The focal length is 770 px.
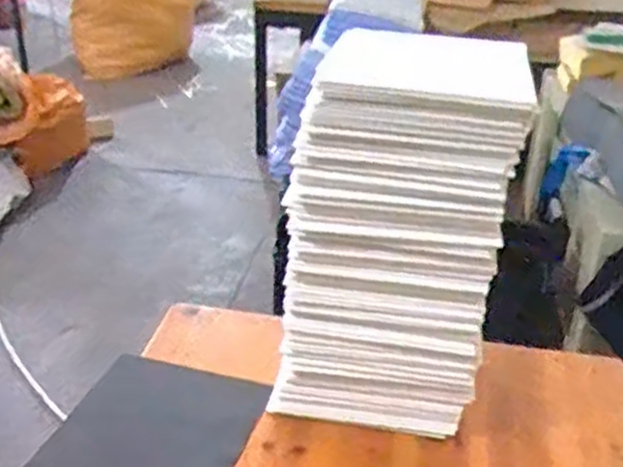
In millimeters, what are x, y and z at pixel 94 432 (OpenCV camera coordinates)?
(-325, 299, 1175)

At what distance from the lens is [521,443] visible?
1.065m

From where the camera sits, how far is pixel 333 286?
101.4cm

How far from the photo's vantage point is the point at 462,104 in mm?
904

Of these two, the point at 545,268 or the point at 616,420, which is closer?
the point at 616,420

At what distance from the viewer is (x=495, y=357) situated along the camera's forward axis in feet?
4.049

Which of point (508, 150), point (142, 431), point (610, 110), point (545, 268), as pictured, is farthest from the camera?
point (545, 268)

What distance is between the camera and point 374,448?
1.063m

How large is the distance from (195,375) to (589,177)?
3.813 ft

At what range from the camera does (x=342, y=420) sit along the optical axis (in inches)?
42.67

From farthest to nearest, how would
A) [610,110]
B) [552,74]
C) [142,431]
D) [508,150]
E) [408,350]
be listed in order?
[552,74], [610,110], [142,431], [408,350], [508,150]

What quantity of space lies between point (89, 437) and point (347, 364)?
1.369 feet

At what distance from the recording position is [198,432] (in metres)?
1.252

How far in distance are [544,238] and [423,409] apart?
1116mm

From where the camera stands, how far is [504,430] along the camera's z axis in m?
1.086

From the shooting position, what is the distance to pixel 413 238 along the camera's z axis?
981 mm

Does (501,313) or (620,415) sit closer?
(620,415)

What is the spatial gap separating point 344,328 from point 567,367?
16.11 inches

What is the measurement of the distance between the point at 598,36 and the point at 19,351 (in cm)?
210.2

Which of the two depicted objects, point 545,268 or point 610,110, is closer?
point 610,110

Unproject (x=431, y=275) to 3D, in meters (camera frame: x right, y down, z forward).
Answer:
(0.155, 0.055, 0.998)

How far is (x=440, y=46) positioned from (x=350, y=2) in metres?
1.107

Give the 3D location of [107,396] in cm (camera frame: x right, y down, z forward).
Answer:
(-30.5, 24.4, 117.4)
